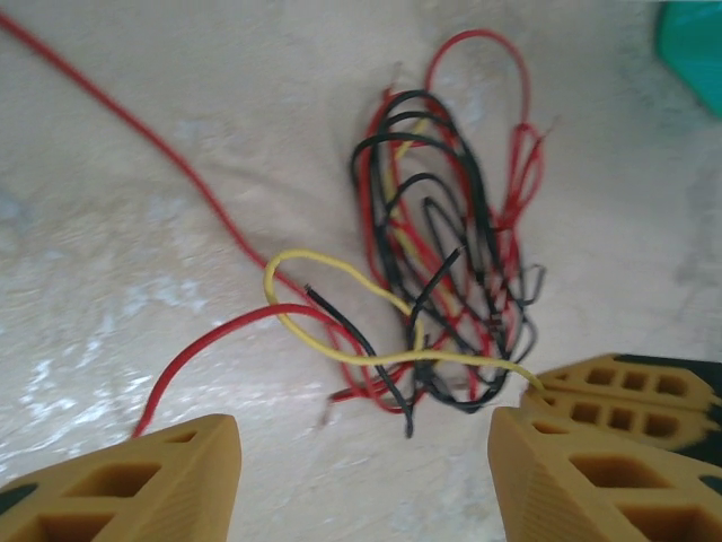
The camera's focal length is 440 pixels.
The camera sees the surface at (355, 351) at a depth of 23 cm.
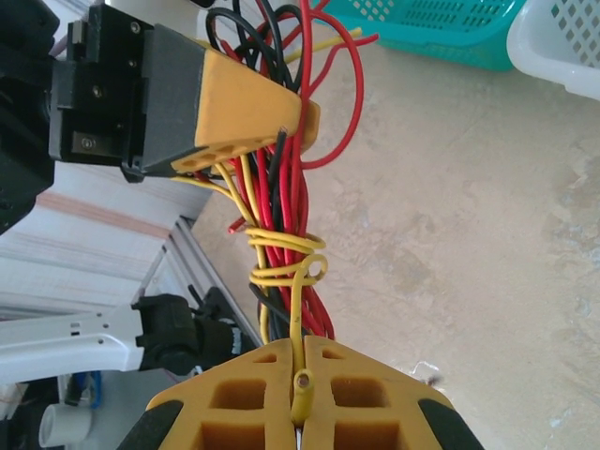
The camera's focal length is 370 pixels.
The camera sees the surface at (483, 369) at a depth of 32 cm.
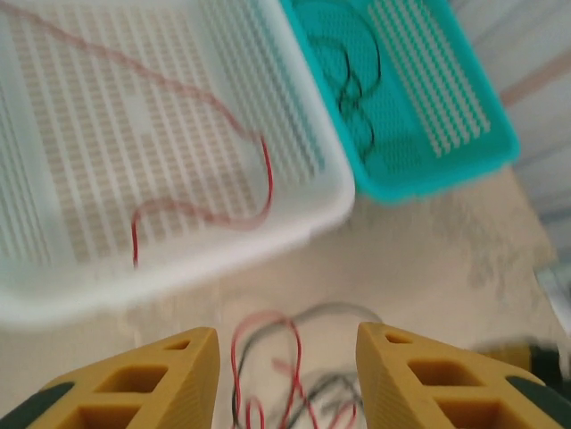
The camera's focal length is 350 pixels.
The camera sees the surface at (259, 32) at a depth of 33 cm.
